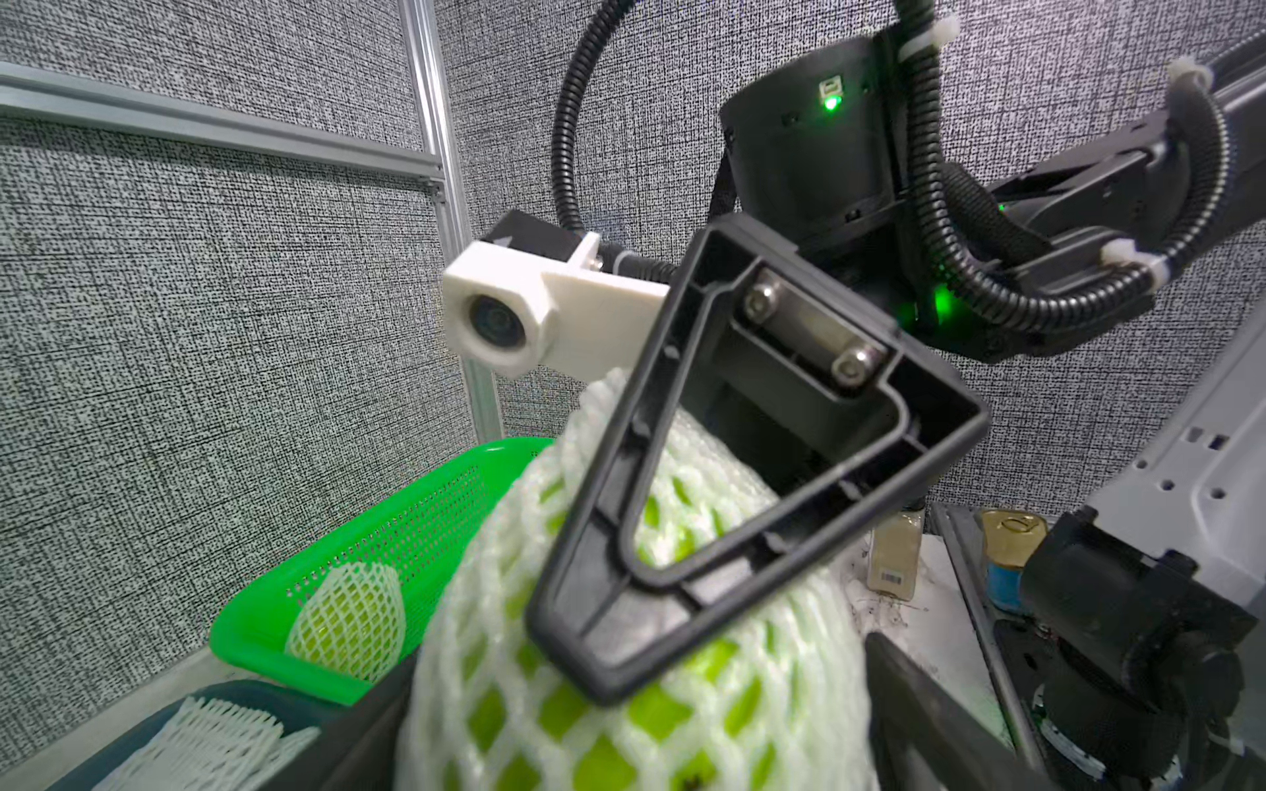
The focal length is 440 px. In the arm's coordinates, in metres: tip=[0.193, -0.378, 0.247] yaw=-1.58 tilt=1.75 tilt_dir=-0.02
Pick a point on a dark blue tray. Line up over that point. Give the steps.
Dark blue tray: pixel (297, 710)
Spot straight below the gripper: (647, 653)
Gap right in the picture ≈ -0.239 m
Gap up in the picture ≈ 0.144 m, after correcting for the viewing angle (in raw pixels, the point is below the landing spot)
Picture right, in the arm's axes = (cos(yaw), sin(yaw)) = (cos(-1.58), sin(-1.58)) = (-0.009, -1.000)
Picture up, in the arm's axes = (-sin(yaw), cos(yaw)) = (1.000, -0.009)
Move = gap right × picture right + gap up × picture up = -0.239 × (-0.009, -1.000) + 0.144 × (1.000, -0.009) = (0.146, 0.238) m
Target = tip + move = (0.193, -0.378) + (0.146, 0.238) = (0.339, -0.140) m
Distance to move = √(0.146² + 0.238²) = 0.279 m
Lined up before the move (within 0.02 m)? 0.279 ≥ 0.02, so no
